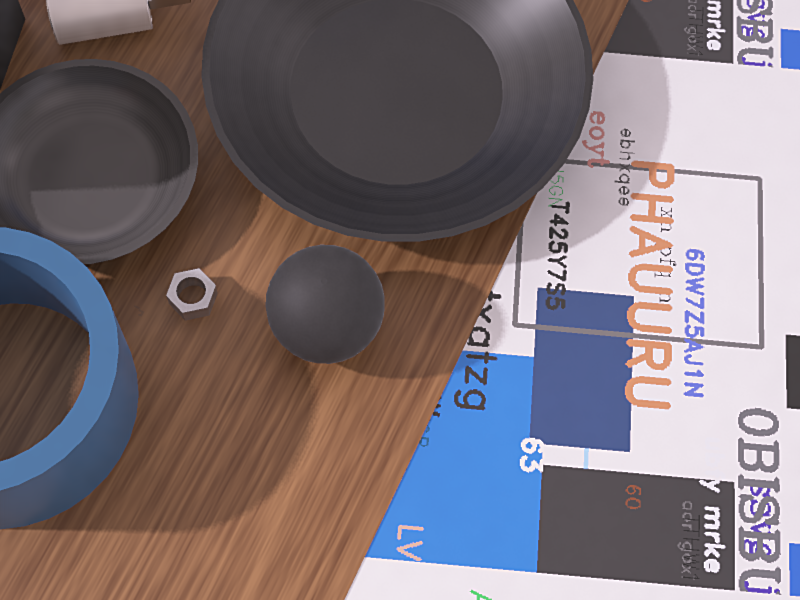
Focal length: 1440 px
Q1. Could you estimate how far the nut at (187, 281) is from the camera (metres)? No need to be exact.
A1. ~0.54m

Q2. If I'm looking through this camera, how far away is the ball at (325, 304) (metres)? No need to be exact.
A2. ~0.49m

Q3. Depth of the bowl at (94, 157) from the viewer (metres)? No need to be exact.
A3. ~0.55m

